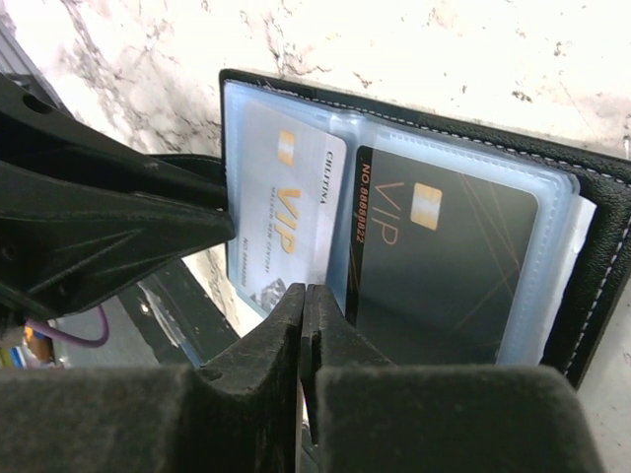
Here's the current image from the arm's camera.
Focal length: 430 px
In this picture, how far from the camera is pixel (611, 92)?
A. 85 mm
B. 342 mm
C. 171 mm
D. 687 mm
A. 85 mm
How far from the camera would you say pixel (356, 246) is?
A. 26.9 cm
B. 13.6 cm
B. 13.6 cm
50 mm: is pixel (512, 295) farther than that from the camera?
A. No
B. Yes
B. Yes
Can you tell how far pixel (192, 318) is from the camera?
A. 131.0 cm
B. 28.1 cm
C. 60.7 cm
B. 28.1 cm
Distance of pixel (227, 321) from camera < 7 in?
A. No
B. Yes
A. No
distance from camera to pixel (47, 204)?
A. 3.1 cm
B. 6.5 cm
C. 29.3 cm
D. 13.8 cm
D. 13.8 cm
